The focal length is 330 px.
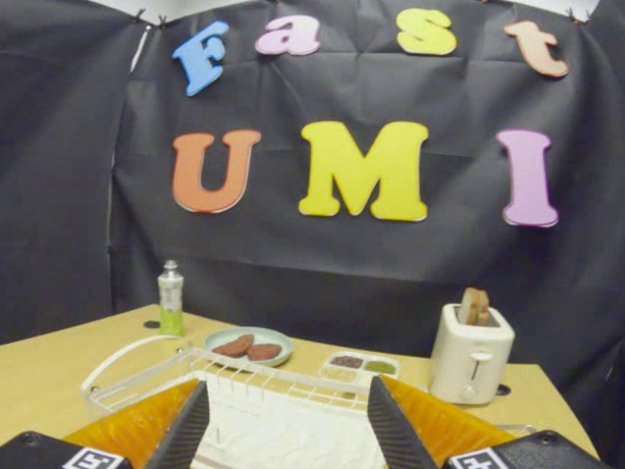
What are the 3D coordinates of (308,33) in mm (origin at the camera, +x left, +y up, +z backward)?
(0, 766, -886)

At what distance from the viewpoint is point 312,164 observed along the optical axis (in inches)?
35.22

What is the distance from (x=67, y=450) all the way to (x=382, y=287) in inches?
33.00

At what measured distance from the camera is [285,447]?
343 mm

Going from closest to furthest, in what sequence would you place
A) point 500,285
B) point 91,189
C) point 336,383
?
point 336,383 < point 500,285 < point 91,189

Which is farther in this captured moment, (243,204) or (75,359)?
(243,204)

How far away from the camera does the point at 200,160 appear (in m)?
0.983

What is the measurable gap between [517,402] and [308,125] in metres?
0.933

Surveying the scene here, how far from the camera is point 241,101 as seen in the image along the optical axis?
94.9 centimetres

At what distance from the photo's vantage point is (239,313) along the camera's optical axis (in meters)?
0.949

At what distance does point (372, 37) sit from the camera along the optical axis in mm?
838

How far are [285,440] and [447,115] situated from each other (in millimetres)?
916

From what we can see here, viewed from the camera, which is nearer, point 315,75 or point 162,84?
point 315,75

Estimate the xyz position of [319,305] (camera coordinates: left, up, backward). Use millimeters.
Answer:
(-21, -223, -888)

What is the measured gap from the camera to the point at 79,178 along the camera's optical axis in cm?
92.0

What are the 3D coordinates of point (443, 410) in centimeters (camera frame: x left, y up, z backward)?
(-5.1, -7.4, -9.9)

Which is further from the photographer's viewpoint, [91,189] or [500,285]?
[91,189]

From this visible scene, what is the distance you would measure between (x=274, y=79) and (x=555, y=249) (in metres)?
1.000

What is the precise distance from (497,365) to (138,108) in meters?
1.389

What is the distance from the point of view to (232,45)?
0.953 meters

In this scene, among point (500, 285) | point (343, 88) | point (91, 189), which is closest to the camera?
point (500, 285)

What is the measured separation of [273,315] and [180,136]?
0.738 m

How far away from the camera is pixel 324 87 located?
88.1 cm
